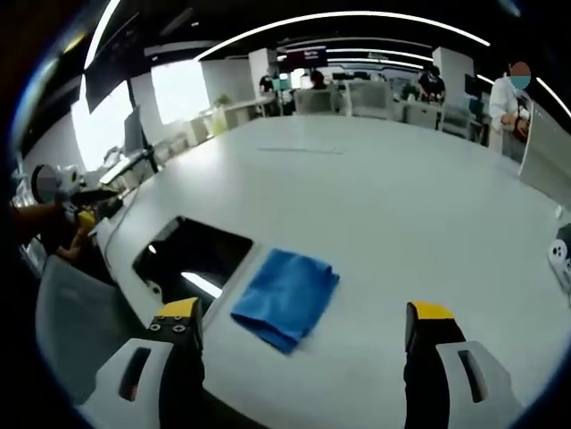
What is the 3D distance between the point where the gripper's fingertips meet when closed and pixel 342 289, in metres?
0.094

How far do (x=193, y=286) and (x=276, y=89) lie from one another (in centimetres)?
424.4

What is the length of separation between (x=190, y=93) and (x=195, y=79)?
498mm

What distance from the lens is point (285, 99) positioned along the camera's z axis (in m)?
3.688

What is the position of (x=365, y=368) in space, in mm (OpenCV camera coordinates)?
(67, 145, 131)

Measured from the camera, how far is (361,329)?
6.51 inches

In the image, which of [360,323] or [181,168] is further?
[181,168]

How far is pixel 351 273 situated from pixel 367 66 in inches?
261.59

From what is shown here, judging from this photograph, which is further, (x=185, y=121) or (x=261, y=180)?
(x=185, y=121)

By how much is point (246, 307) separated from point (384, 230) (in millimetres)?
222

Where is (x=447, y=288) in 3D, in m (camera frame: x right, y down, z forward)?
(0.196, 0.090, 0.174)

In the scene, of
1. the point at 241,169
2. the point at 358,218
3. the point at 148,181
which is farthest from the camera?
the point at 148,181

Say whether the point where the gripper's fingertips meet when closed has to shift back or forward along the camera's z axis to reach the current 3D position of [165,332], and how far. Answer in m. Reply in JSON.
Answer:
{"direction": "back", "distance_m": 0.065}

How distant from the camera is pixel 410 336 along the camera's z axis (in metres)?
0.072

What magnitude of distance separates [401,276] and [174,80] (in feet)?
18.740

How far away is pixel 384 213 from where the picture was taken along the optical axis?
297 mm

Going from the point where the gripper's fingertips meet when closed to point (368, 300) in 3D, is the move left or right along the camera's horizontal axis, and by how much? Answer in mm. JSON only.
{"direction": "right", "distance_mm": 72}

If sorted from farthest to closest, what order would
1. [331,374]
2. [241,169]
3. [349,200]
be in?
[241,169] > [349,200] > [331,374]

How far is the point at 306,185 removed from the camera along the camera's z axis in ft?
1.286

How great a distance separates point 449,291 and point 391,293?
3.43 inches

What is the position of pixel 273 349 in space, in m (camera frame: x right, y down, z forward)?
(-0.023, 0.134, 0.160)

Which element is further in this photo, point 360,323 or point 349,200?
point 349,200

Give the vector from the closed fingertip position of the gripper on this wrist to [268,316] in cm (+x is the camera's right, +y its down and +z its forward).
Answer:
(-3.9, 4.1, 4.0)

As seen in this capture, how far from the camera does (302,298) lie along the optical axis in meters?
0.190

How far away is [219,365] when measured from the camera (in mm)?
144

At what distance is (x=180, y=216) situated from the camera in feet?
1.167

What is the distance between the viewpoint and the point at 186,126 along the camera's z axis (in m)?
3.841
